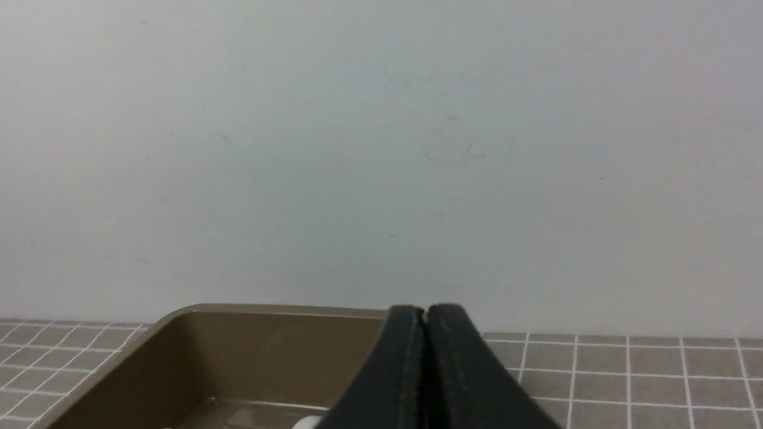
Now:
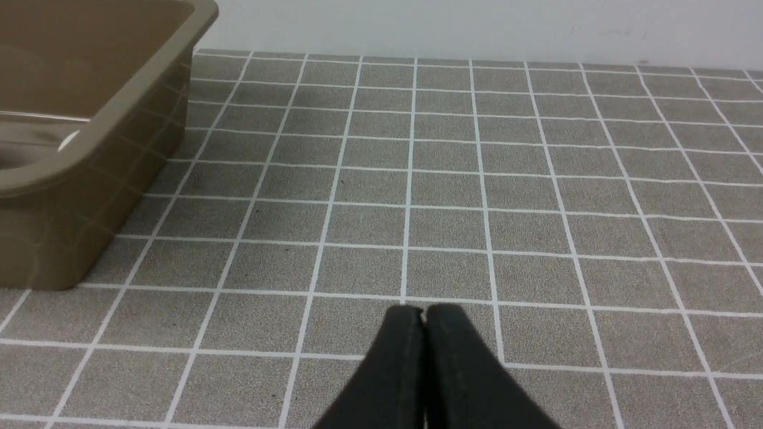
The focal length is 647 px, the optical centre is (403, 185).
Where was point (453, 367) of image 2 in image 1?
on the gripper
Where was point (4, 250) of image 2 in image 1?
out of view
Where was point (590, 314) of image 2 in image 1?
out of view
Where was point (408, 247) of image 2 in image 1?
out of view
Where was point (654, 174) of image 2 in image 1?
out of view
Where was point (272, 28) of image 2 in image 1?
[497, 314]
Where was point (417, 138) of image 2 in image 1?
out of view
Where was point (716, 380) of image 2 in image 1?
out of view
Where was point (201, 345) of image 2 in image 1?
out of view
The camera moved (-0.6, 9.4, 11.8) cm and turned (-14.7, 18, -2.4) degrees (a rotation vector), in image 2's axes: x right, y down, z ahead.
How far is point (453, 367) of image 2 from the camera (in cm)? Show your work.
In image 1: it moves with the camera, so can't triangulate
Depth ~ 9.1 cm
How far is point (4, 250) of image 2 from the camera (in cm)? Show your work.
In image 1: out of view, so can't triangulate
Depth ~ 31.2 cm
